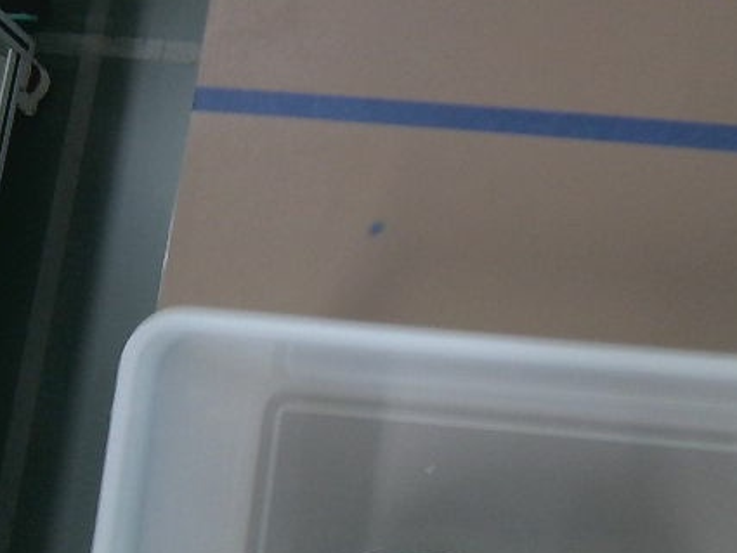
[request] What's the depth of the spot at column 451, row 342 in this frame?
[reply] Roughly 19.4 cm
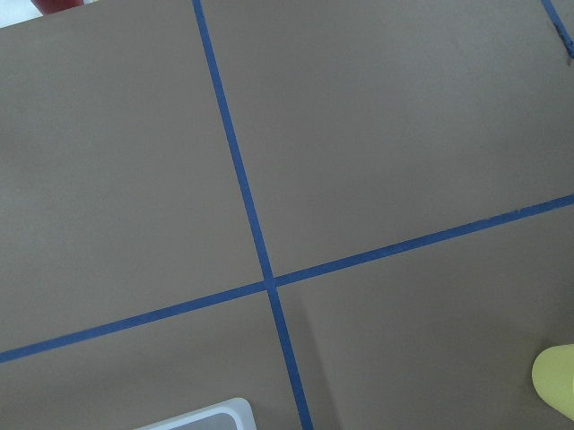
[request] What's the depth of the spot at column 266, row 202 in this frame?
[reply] Roughly 42.7 cm
